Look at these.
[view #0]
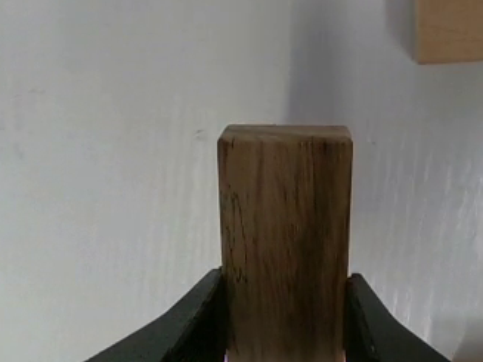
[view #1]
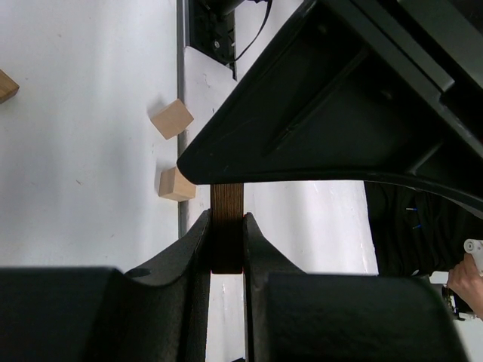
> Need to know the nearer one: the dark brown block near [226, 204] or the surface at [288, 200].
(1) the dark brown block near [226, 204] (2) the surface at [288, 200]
(1)
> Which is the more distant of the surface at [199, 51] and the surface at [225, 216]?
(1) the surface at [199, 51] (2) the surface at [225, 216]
(1)
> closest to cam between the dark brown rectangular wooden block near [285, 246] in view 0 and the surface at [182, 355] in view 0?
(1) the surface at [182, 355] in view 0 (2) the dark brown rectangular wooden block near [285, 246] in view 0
(1)
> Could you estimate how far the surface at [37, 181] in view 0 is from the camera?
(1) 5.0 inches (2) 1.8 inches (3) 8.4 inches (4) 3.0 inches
(3)
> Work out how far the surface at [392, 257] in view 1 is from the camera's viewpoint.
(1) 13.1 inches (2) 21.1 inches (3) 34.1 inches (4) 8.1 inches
(3)
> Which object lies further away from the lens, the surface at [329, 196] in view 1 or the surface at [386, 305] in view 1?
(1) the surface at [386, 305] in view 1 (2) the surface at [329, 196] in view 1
(2)
